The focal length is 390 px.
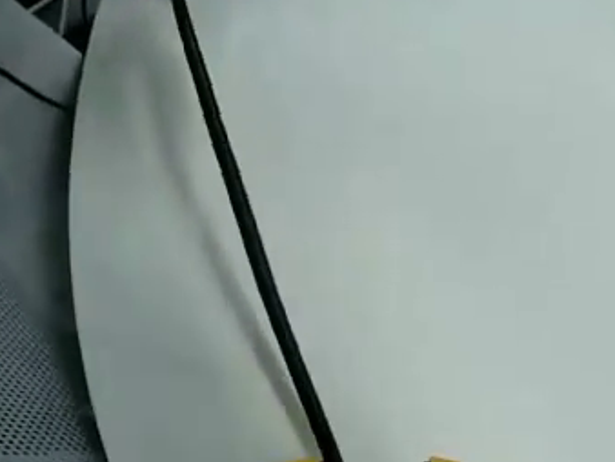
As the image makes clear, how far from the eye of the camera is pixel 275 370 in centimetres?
15.8

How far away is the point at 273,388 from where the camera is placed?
15.4 centimetres

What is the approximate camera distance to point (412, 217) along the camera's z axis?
191 millimetres

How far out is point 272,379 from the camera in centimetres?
15.6

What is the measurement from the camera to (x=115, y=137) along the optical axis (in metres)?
0.254

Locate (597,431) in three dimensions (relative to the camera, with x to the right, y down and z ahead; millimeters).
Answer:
(132, 90, 121)

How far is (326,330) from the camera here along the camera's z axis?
165mm

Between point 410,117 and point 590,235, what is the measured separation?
13.1 cm

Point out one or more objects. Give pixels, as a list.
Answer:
- cable (255, 261)

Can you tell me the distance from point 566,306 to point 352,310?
0.354 feet

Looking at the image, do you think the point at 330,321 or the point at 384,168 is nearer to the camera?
the point at 330,321

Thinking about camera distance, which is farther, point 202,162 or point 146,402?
point 202,162

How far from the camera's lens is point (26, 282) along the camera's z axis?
0.187 m

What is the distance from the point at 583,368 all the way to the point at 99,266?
0.850ft

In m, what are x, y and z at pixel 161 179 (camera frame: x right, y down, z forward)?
(-0.090, -0.033, 0.224)

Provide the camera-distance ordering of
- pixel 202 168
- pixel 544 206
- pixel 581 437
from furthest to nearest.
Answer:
1. pixel 202 168
2. pixel 544 206
3. pixel 581 437

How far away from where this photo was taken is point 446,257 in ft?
0.582

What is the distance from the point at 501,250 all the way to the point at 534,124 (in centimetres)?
11.0
